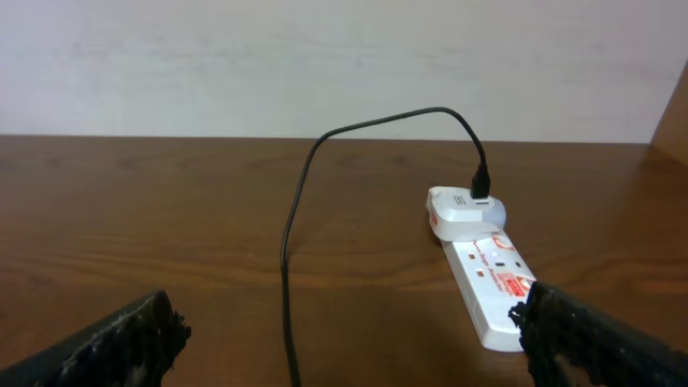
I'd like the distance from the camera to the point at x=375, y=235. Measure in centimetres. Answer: 38.7
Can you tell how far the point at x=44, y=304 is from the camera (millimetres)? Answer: 304
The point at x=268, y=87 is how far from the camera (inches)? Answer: 22.8
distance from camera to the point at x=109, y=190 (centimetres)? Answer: 46.7
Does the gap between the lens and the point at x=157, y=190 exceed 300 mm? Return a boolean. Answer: True
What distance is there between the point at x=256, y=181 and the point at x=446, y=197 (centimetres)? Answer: 26.6
